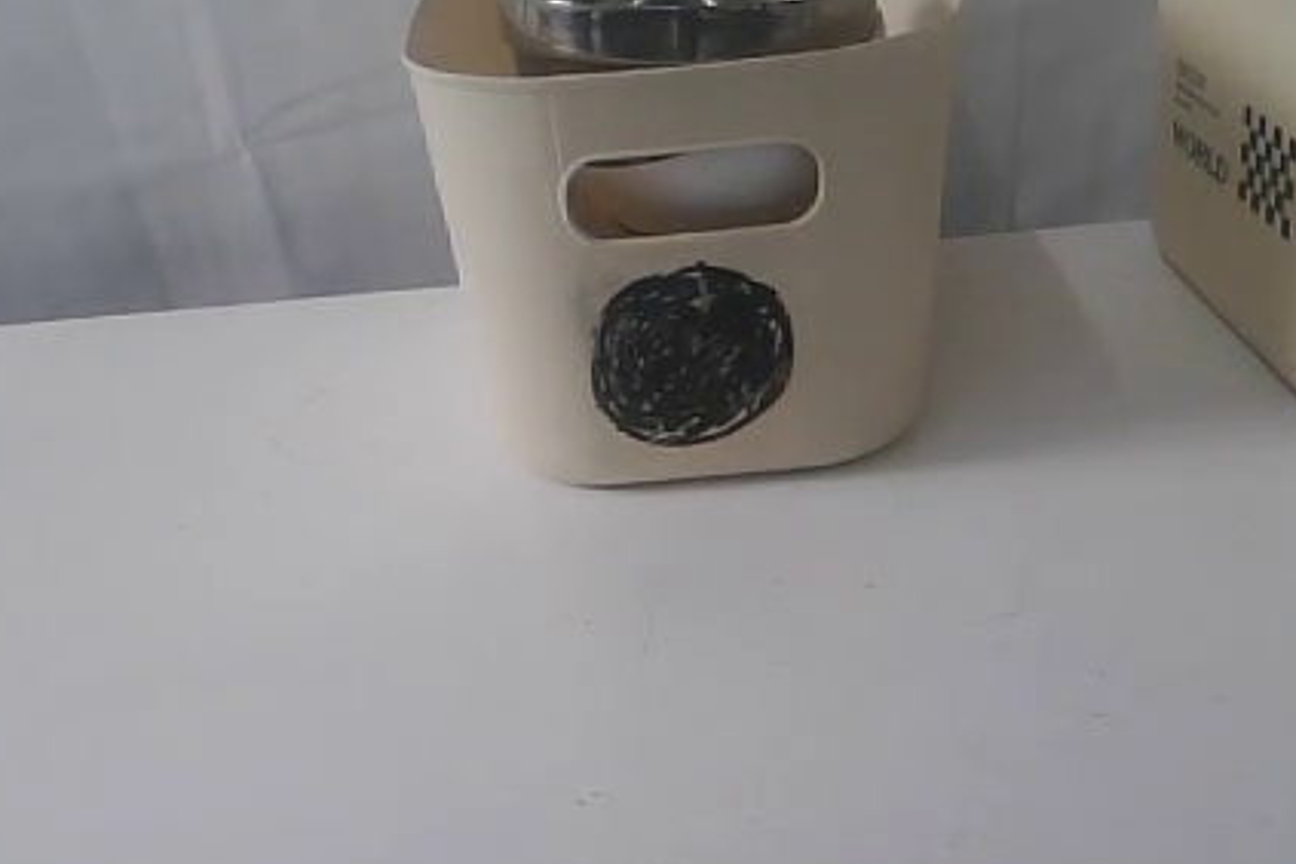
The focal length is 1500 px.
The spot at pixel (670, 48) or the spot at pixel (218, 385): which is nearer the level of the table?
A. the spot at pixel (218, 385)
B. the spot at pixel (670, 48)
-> A.
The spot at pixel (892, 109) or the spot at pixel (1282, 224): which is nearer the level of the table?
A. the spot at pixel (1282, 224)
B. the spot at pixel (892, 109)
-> A.
